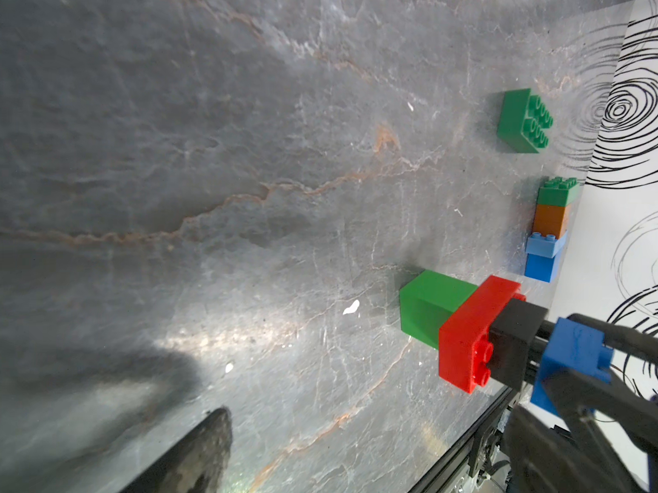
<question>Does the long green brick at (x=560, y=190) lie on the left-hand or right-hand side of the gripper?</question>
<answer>right</answer>
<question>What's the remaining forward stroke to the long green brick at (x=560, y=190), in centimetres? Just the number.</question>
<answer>27.8</answer>
